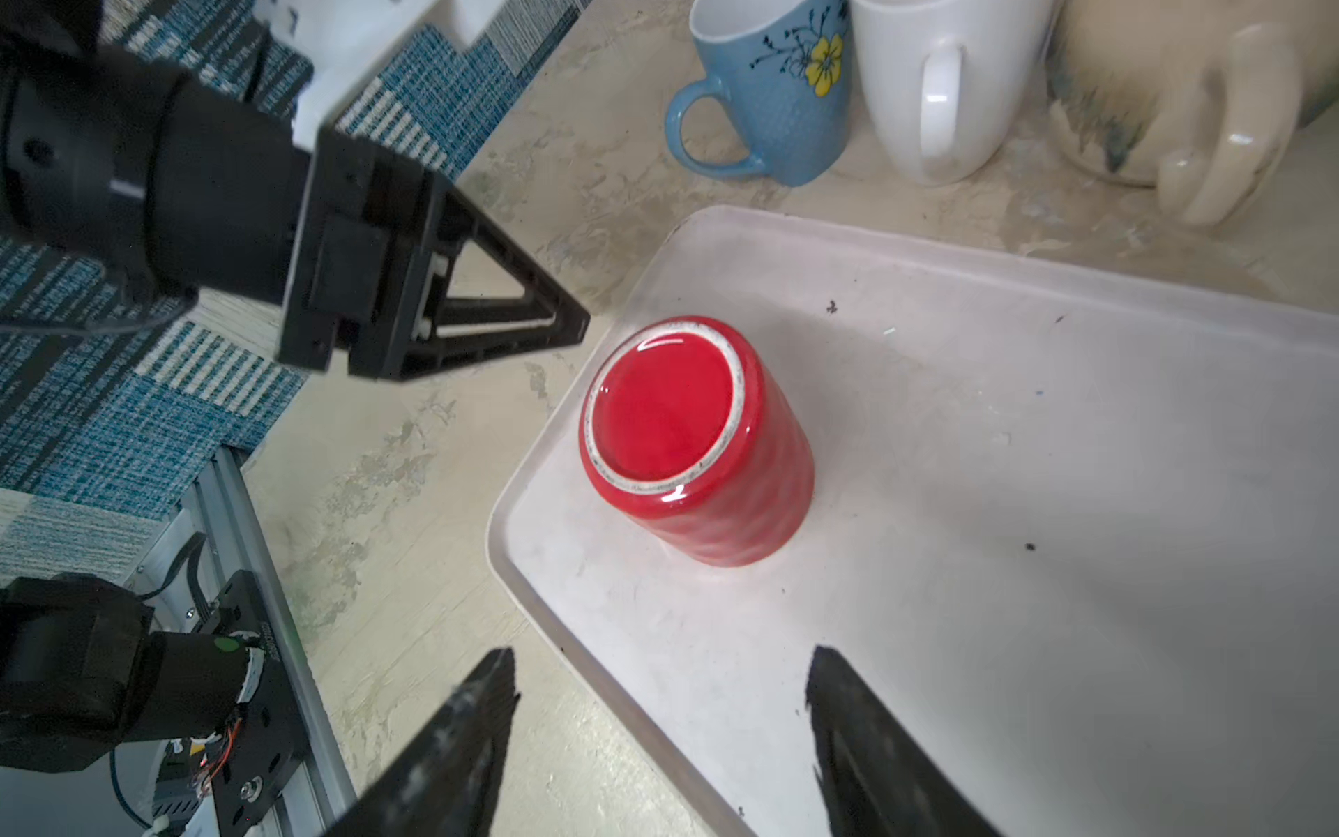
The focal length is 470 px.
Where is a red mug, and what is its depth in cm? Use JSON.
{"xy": [694, 446], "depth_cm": 17.2}
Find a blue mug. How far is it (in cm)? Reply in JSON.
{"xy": [774, 47], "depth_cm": 23.7}
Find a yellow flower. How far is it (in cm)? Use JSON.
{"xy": [825, 59], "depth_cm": 24.7}
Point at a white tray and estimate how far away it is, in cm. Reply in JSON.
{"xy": [1095, 416], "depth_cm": 19.3}
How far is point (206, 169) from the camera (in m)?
0.139
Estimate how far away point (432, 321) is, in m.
0.166
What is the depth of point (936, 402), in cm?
22.3
